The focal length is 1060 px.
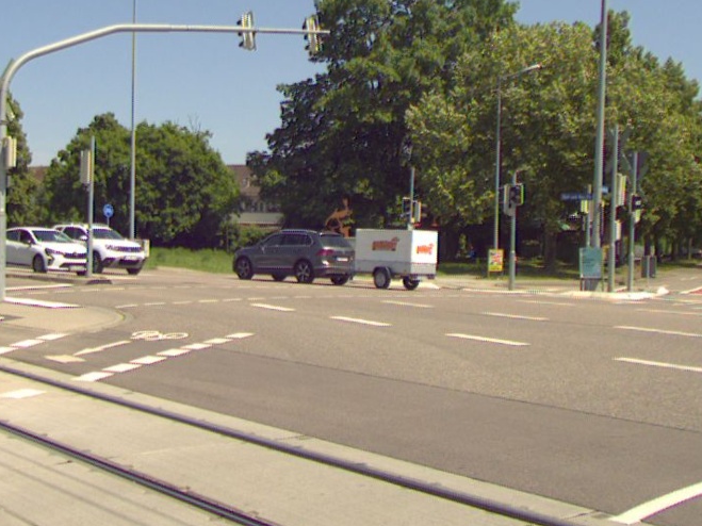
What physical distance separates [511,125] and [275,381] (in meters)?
39.9

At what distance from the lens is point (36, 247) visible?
101 ft

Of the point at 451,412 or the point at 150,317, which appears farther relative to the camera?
the point at 150,317

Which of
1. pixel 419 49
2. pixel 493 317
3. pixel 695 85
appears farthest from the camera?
pixel 695 85

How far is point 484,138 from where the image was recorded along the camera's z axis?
1985 inches

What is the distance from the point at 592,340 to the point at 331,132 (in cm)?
5764

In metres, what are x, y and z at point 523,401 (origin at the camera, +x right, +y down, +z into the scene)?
(1.46, 1.17, 9.67)

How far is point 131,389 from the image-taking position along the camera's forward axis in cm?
992

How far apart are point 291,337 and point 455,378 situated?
3955mm

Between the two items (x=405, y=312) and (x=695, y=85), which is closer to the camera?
(x=405, y=312)

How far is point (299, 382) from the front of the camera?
10.6m

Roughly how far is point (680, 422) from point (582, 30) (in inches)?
1759

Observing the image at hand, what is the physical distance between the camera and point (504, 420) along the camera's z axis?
8.90 metres

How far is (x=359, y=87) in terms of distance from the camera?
2678 inches

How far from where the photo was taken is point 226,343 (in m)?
13.5

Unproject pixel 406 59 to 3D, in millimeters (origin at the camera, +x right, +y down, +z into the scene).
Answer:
(3214, -12223, 67485)

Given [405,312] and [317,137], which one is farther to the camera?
[317,137]

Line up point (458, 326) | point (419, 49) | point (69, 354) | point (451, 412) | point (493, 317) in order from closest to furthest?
point (451, 412), point (69, 354), point (458, 326), point (493, 317), point (419, 49)

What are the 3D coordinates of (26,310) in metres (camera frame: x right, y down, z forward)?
(-5.74, 0.82, 18.07)

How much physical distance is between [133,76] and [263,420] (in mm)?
38401

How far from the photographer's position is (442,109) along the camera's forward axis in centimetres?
5084

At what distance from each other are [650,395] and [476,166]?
135 ft

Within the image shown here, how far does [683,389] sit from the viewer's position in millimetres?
10754
